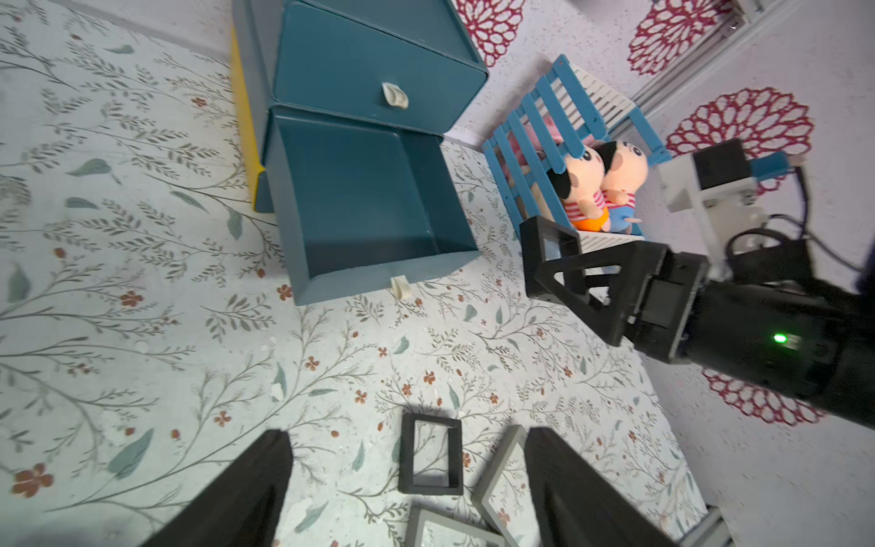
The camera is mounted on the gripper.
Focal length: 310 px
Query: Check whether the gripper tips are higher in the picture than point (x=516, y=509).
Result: Yes.
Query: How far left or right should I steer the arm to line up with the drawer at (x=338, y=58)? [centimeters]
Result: Roughly 5.8 cm to the left for the drawer at (x=338, y=58).
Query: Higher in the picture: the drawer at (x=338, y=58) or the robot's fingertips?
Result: In the picture, the drawer at (x=338, y=58) appears higher than the robot's fingertips.
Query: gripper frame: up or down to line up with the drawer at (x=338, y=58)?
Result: In the tool frame, pointing straight at the drawer at (x=338, y=58) requires the gripper to move up.
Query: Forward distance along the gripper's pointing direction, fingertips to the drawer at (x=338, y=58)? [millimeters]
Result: It's 211 mm.
